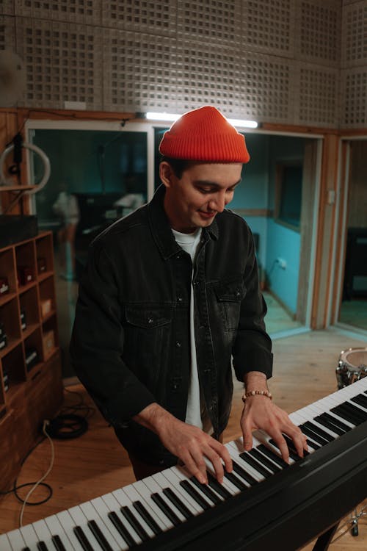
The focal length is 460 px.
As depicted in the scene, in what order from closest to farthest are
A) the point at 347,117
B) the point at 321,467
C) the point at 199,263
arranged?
1. the point at 321,467
2. the point at 199,263
3. the point at 347,117

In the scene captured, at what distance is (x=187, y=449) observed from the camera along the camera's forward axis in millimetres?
1050

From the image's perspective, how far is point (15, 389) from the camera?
2.89 metres

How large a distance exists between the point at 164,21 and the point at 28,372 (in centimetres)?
287

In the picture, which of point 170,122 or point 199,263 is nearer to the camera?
point 199,263

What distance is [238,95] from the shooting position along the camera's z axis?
420 cm

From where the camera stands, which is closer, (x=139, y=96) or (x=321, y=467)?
(x=321, y=467)

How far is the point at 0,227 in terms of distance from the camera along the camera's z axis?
2.58 m

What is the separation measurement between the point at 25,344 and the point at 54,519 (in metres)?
2.47

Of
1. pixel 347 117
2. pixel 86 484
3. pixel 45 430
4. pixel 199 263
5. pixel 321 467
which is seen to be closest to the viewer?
pixel 321 467

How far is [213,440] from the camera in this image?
1061mm

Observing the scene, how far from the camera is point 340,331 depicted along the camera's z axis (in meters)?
5.29

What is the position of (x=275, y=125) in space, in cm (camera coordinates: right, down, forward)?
(90, -146, 450)

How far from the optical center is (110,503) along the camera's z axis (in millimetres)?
1030

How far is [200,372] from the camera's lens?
1407mm

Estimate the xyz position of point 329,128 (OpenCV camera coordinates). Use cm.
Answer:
(155, -155, 488)

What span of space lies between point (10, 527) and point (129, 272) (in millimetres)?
1817

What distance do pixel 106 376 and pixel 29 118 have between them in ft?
8.89

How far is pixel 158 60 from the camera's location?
12.1ft

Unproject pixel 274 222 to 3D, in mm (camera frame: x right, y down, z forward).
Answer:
(1313, -771, 6664)

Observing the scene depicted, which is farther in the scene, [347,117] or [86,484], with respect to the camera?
[347,117]

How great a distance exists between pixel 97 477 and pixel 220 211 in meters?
2.20

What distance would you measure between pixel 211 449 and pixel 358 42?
483cm
